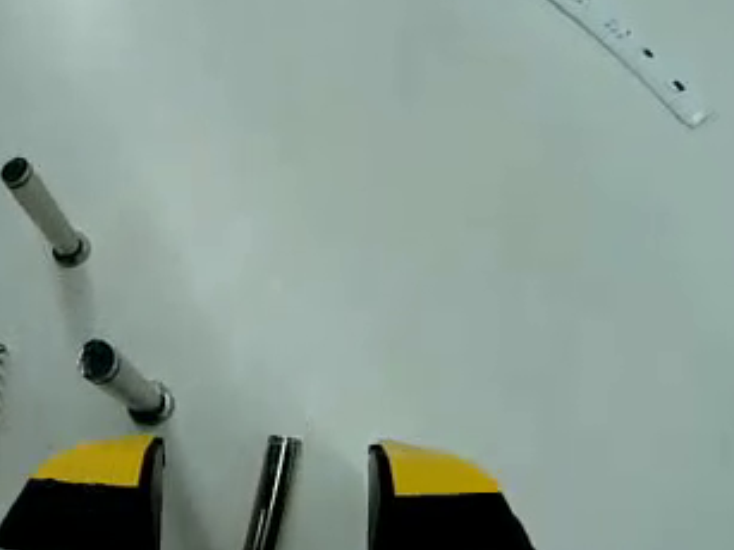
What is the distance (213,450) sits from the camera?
167mm

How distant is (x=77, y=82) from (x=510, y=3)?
0.291 metres

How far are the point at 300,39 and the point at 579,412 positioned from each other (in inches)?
9.41

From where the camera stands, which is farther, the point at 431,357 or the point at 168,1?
the point at 168,1

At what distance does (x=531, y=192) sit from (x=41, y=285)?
0.227 meters

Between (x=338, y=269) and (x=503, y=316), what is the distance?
0.234ft

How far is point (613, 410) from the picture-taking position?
19.4cm

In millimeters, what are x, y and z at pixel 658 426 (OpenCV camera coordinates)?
(133, 70, 193)

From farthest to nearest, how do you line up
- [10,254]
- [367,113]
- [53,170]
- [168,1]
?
[168,1], [367,113], [53,170], [10,254]

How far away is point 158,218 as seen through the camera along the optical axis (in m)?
0.203

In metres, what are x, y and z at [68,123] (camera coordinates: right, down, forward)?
(-0.151, -0.076, 0.218)

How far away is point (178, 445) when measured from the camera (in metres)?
0.165

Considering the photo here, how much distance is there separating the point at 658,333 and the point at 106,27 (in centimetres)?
35.1

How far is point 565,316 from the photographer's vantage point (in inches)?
8.27

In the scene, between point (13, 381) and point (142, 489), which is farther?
point (13, 381)

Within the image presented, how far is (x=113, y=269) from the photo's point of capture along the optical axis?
18.9 centimetres

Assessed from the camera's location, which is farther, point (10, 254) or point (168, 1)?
point (168, 1)

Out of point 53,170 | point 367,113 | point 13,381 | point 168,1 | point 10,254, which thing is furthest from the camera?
point 168,1

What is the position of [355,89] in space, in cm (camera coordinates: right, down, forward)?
(-0.4, -9.5, 25.1)

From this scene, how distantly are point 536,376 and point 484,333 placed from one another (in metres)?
0.029

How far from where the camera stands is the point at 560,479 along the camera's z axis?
180mm

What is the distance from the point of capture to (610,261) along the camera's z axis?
0.226 metres

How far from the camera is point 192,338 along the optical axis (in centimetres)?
18.3
